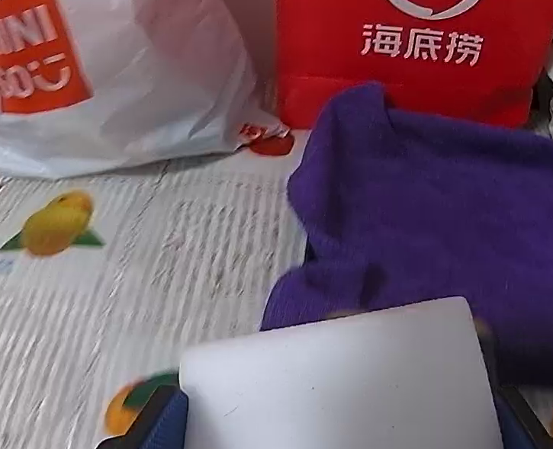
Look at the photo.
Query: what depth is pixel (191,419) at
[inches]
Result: 4.4 inches
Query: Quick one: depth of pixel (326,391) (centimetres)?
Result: 10.5 centimetres
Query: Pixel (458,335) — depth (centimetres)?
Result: 10.4 centimetres
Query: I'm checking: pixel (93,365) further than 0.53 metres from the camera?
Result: No
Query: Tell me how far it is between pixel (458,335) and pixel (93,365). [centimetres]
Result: 21.6 centimetres
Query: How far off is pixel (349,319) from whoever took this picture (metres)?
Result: 0.116 metres
